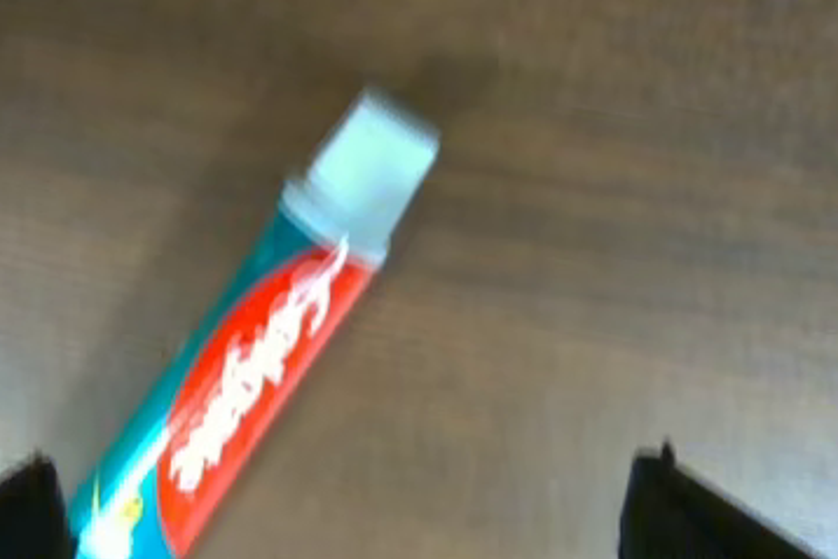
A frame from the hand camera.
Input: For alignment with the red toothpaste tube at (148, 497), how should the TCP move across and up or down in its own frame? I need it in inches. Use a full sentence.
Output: The alignment correction needed for the red toothpaste tube at (148, 497) in the end effector's frame is 1.4 inches left and 1.3 inches down.
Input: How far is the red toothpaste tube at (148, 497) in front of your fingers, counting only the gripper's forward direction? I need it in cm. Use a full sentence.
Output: To be level with the red toothpaste tube at (148, 497), the gripper must still advance 3.3 centimetres.
